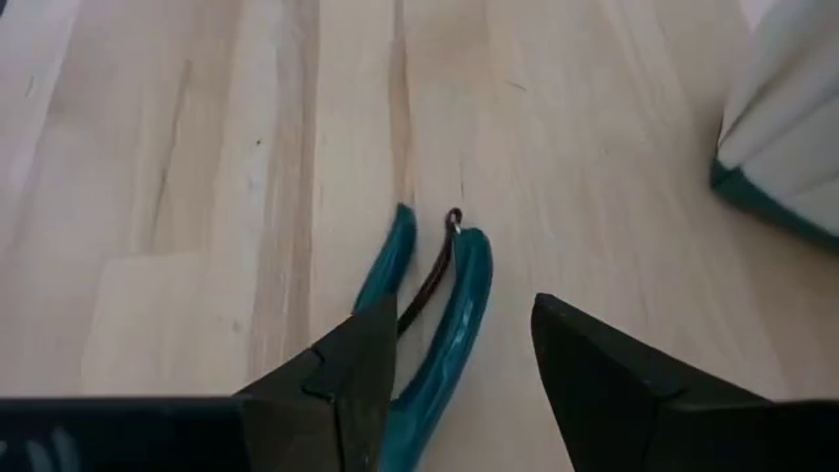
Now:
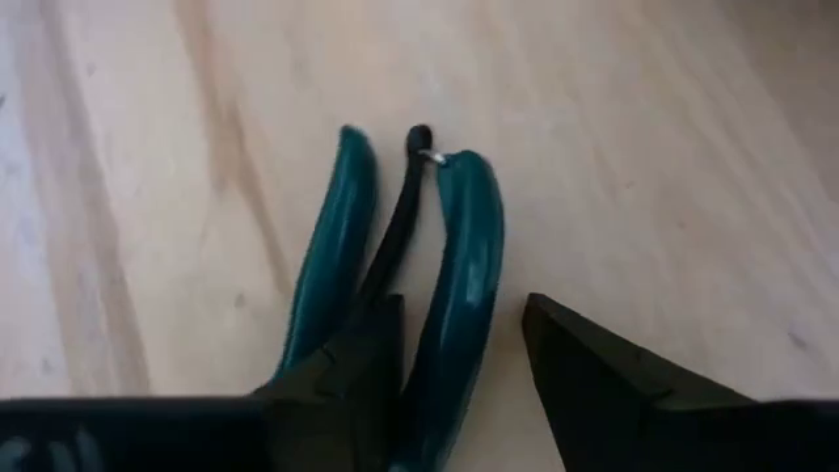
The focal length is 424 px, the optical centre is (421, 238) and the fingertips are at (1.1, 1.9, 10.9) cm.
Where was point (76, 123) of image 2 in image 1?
[304, 173]
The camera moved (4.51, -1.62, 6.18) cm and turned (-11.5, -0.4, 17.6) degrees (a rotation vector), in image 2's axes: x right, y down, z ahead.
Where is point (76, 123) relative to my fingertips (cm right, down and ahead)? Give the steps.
Same point in image 1: (304, 173)
Lens distortion: small
Corrected for the turn = (304, 173) rotated by (11.5, 0.4, -17.6) degrees = (274, 124)
Disparity in x = 274 - 76 = 198 px
Pixels from centre = 274 - 421 = -147 px
Depth = (focal length * move right - pixels from centre * move ahead) / disparity = (424 * 4.51 - (-147) * 6.18) / 198 = (1912.24 - (-908.46)) / 198 = 2820.7 / 198 = 14.2 cm
Right of the camera: about -11.7 cm
Down from the camera: about -3.9 cm
Offset = (right, down, depth) - fingertips = (-11.7, -3.9, 14.2) - (1.1, 1.9, 10.9) = (-12.8, -5.8, 3.3) cm
If I closed now, would that point be between the fingertips? no
